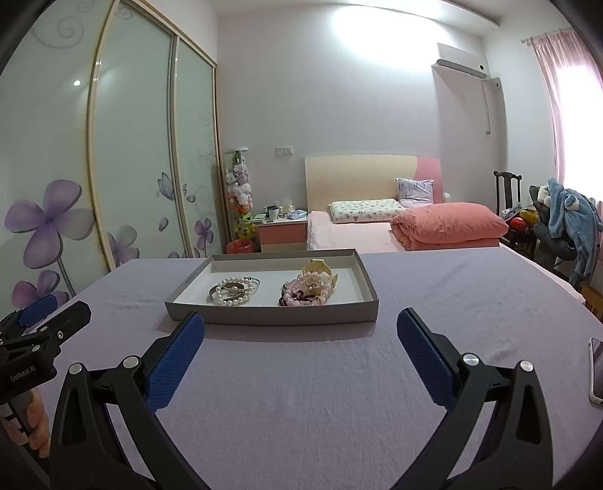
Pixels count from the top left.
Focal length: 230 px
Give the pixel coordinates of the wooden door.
can't see any wooden door
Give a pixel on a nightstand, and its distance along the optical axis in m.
(283, 230), 2.11 metres
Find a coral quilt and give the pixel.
(449, 226)
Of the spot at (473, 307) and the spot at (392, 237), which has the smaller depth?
spot at (473, 307)
